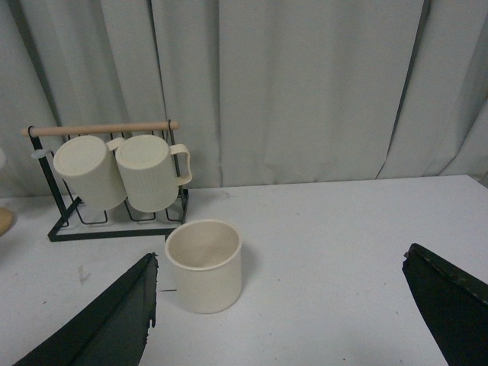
After flipping this image so top swaps with bottom, is the small white mug at column 85, row 163 on the right or left? -> left
To widen the gap between the cup at column 202, row 249 and the small white mug at column 85, row 163, which way in the picture should the cup at column 202, row 249 be slid, left or right? -> right
